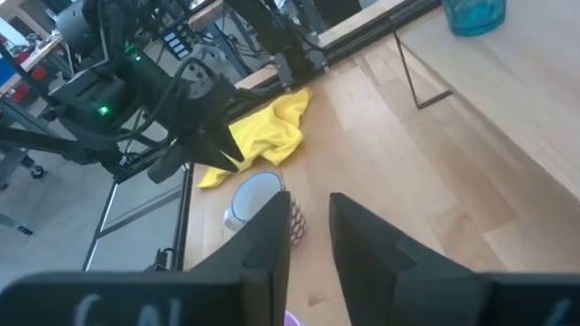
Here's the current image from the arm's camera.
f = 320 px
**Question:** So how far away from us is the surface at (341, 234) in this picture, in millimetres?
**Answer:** 93 mm

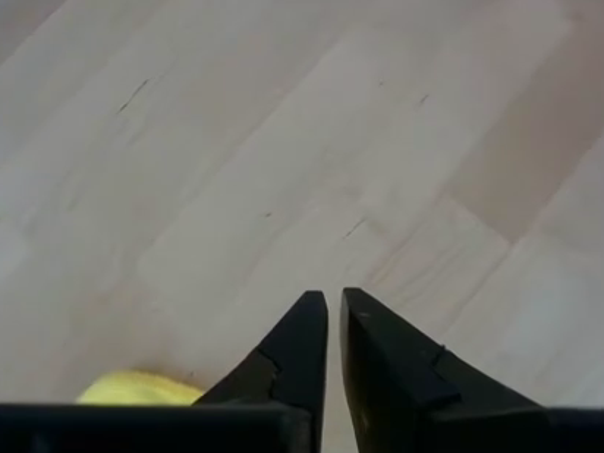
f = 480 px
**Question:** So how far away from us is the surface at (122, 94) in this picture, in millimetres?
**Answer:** 259 mm

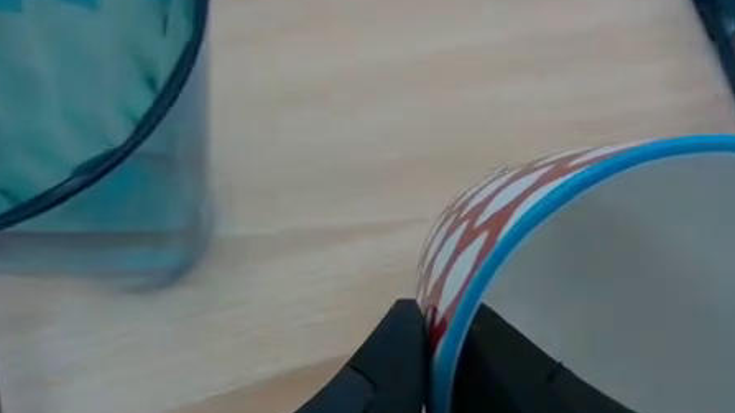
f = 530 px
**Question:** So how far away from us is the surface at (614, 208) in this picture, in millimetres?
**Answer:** 118 mm

